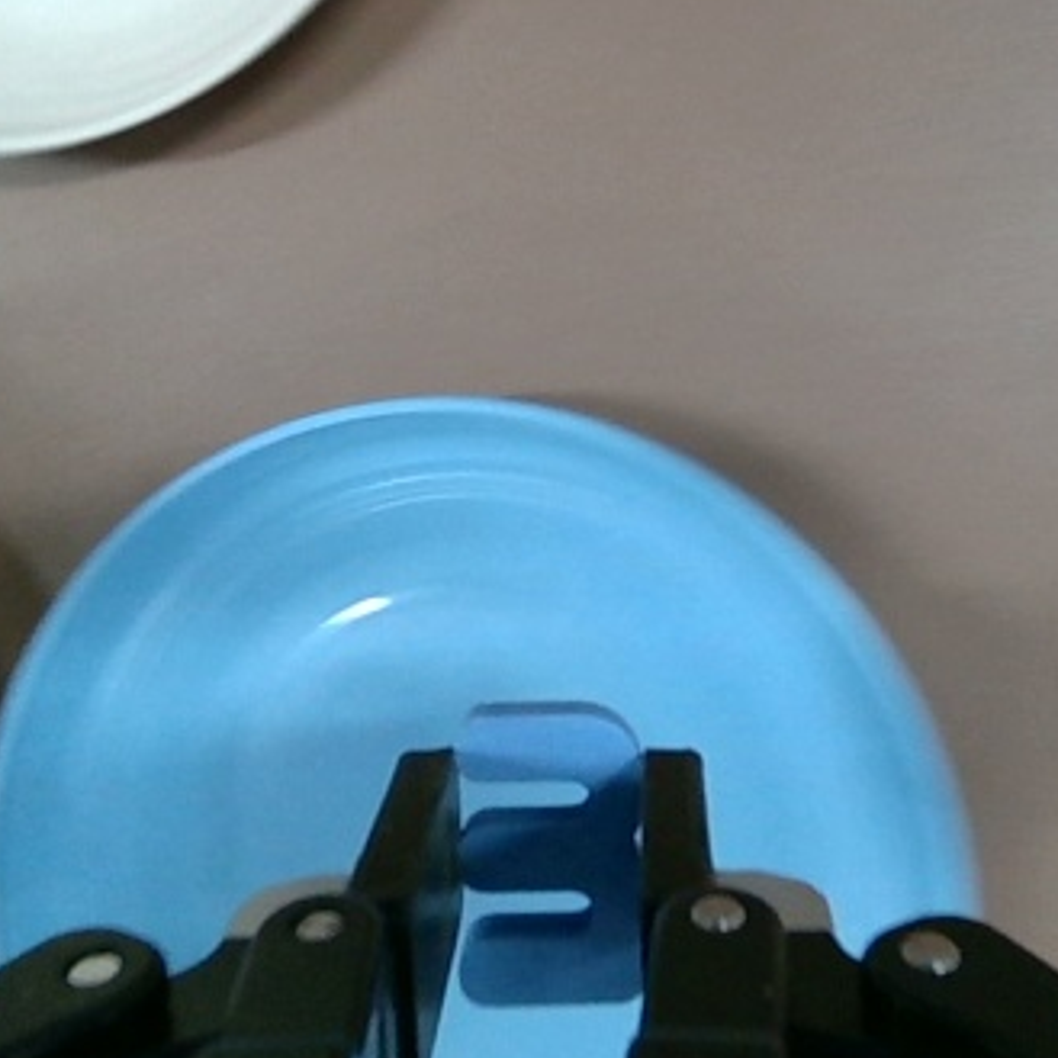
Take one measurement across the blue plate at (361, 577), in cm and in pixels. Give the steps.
Real span ≈ 17.3 cm
Opposite edges: (12, 690), (903, 668)
Span in the image = sqrt((903 - 12)^2 + (690 - 668)^2) = 891 px
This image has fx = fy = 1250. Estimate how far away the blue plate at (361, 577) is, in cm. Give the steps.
Depth = focal length * real span / span in the image = 1250 * 17.3 / 891 = 24.3 cm
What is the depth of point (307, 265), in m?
0.276
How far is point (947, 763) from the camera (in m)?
0.255
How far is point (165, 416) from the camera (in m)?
0.279
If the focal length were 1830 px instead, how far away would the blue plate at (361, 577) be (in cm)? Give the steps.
Depth = focal length * real span / span in the image = 1830 * 17.3 / 891 = 35.5 cm
